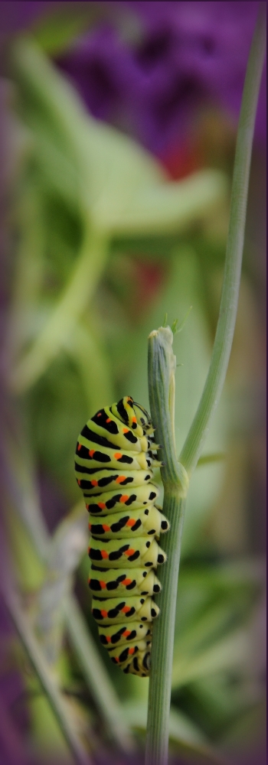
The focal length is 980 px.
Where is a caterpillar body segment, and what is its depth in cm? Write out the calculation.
Position in the image: (123, 529)
Edges: (121, 398), (130, 672)
Size in pixels = √((130 − 121)² + (672 − 398)²) = 274 px
True size ≈ 3.7 cm
Distance from the camera = focal length × true size ÷ size in pixels = 980 × 3.7 ÷ 274 = 13.2 cm
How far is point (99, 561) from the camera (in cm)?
13.3
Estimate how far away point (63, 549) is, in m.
0.187
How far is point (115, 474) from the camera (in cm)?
13.3
